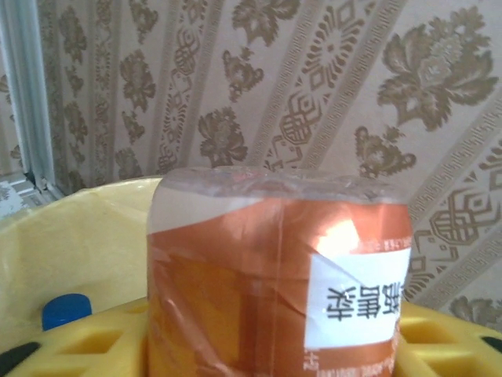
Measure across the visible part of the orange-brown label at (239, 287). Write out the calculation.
Real span ≈ 4.9 cm
Edges: (149, 287), (399, 287)
Apparent span = 399 − 149 = 250 px
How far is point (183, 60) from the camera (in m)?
0.310
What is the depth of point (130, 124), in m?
0.401
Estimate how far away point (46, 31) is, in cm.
44.7
